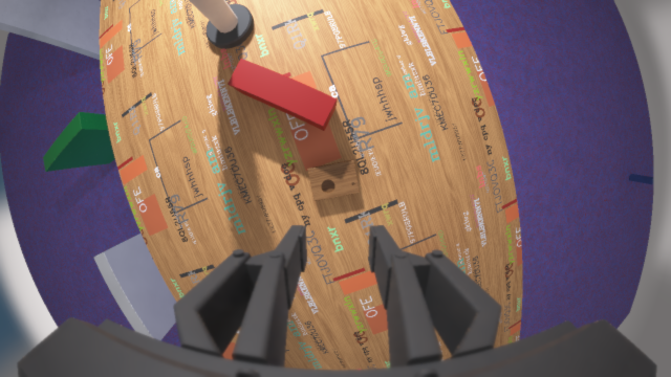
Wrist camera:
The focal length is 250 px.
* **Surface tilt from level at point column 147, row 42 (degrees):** 0
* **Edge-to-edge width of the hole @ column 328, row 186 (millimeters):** 22
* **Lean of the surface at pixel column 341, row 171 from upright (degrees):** 90
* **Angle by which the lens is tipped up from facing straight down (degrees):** 9
